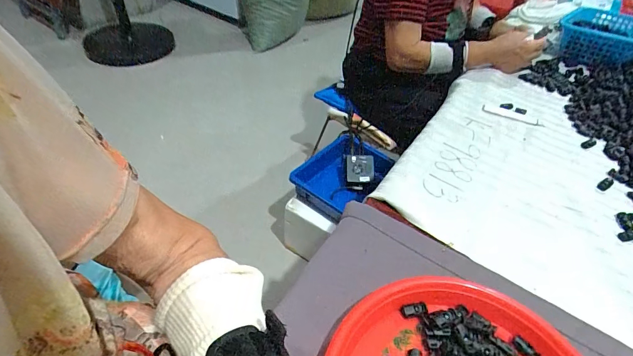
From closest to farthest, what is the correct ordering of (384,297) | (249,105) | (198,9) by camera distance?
1. (384,297)
2. (249,105)
3. (198,9)

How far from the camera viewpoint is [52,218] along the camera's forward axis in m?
0.194

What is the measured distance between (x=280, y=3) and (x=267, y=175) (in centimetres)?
100.3

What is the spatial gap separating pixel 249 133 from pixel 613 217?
4.293 feet

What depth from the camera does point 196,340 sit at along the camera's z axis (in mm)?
240

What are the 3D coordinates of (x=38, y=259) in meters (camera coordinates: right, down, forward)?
(-0.143, 0.042, 0.184)

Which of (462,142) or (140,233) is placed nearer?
(140,233)

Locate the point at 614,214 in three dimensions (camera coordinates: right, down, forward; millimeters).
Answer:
(430, 53, 516)

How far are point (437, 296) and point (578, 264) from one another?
208 millimetres

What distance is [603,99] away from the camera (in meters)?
0.709

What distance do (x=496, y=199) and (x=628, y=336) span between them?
210 millimetres

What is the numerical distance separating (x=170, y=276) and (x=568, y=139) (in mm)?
687

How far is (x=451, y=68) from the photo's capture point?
86.7 centimetres

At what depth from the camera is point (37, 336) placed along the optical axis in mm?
203

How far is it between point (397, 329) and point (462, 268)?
118mm

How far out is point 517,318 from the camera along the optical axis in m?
0.367

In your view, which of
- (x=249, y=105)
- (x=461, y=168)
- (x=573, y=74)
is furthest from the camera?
(x=249, y=105)

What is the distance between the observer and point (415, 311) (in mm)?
385

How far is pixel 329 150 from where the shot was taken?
100.6 centimetres

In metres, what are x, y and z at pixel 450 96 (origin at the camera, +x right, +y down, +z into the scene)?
(0.271, -0.164, 0.725)

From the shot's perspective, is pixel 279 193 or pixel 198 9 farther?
pixel 198 9

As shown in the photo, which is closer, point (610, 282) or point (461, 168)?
point (610, 282)

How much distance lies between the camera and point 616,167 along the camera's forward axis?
58.8 cm
